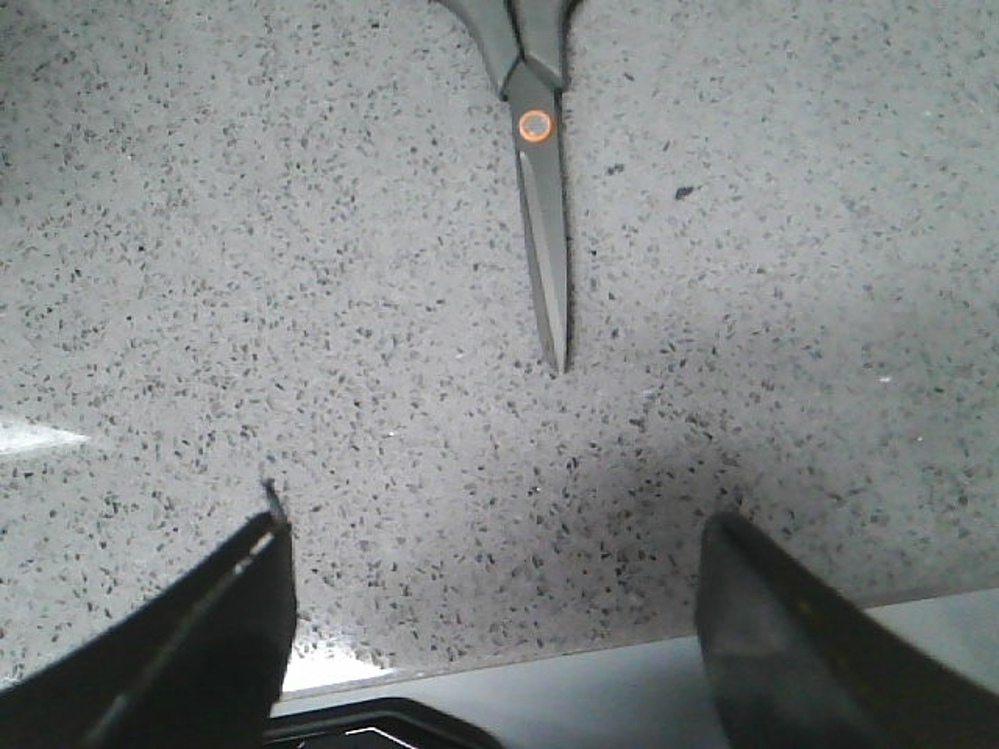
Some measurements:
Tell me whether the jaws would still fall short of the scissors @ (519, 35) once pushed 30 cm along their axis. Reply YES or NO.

NO.

